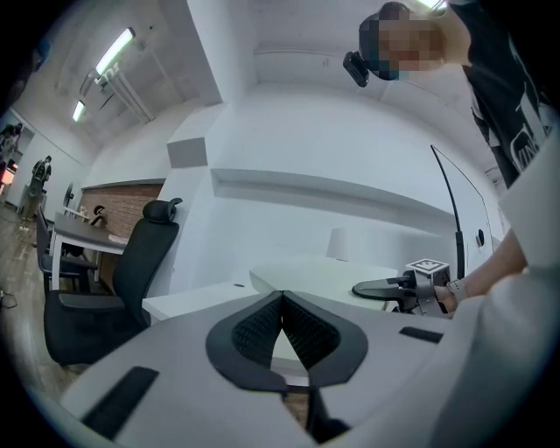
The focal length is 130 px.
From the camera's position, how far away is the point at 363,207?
89.2cm

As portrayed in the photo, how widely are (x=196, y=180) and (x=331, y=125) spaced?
1.17m

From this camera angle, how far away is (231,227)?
0.91m

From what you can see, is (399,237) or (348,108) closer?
(399,237)

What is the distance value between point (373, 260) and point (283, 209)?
727mm

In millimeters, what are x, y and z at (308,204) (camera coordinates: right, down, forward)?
(197, -140, 921)

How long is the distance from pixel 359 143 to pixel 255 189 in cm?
91.7

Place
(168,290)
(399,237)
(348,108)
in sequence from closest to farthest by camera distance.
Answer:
(168,290), (399,237), (348,108)

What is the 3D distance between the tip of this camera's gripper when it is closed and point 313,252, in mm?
764

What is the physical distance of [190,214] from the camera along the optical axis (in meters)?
0.76

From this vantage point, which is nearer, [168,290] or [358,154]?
[168,290]

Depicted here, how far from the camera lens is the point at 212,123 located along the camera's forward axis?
2.580ft

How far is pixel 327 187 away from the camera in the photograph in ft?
2.90

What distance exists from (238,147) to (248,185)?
0.31m

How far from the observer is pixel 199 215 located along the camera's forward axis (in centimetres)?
84.3

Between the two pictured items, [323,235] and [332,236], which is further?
[323,235]

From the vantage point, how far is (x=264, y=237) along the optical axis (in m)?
0.88

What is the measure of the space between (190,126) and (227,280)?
4.077ft

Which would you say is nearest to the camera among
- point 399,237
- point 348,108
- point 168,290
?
point 168,290

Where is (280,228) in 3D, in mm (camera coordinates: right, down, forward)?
(-2, 33, 887)

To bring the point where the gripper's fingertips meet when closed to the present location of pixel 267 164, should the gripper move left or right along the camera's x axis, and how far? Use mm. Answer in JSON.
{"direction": "left", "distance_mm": 98}

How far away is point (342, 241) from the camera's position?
1.958 ft

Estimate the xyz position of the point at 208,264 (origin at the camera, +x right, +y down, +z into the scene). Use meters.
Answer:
(-0.506, 0.287, 0.842)

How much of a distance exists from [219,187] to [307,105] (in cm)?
118.9

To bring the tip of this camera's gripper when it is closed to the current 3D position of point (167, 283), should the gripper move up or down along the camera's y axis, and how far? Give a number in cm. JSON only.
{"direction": "down", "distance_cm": 30.5}

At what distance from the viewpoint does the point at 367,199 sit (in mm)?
902

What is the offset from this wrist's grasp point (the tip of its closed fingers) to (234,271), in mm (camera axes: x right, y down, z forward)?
(-312, 264, 715)
